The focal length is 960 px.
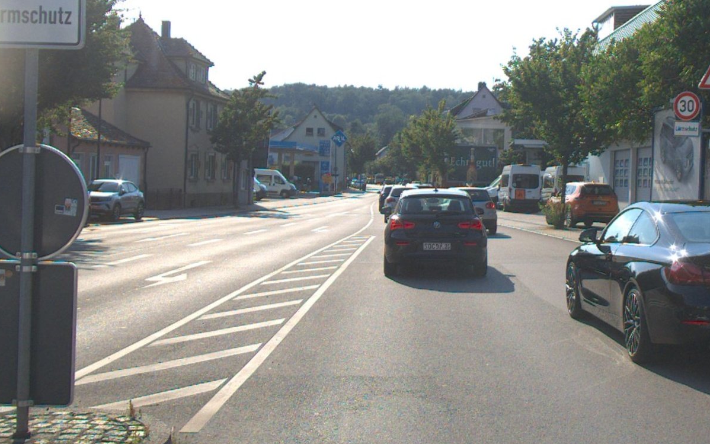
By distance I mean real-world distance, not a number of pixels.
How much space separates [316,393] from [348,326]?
340 cm

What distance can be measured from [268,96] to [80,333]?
48.6 m

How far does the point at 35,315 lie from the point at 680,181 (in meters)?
16.7

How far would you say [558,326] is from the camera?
417 inches

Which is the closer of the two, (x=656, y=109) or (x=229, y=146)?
(x=656, y=109)

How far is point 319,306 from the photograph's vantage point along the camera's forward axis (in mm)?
12342

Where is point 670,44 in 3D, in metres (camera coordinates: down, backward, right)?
(-3.77, -20.63, 7.00)

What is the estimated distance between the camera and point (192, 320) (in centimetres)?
1127

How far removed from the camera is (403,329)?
10387 millimetres

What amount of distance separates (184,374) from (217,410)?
1.42 metres

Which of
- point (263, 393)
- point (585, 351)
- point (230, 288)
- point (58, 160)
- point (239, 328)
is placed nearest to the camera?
point (263, 393)

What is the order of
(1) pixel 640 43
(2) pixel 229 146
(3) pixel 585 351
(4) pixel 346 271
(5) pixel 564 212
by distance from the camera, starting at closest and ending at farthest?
1. (3) pixel 585 351
2. (4) pixel 346 271
3. (1) pixel 640 43
4. (5) pixel 564 212
5. (2) pixel 229 146

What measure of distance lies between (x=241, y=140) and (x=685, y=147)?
124 ft

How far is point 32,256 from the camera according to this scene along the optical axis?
20785 mm

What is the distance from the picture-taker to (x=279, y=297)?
1338 centimetres

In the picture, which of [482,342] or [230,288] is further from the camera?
[230,288]

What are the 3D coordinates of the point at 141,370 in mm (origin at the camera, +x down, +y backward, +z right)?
(1188, -8322, -1788)

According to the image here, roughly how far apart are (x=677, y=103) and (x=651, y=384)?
14.4 metres

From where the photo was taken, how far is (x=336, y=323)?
1092cm

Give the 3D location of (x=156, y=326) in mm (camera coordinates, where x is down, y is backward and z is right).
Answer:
(1099, -10937, -2188)

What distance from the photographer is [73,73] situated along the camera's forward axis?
97.0 ft

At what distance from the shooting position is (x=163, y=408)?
6.77 m

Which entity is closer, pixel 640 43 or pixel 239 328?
pixel 239 328
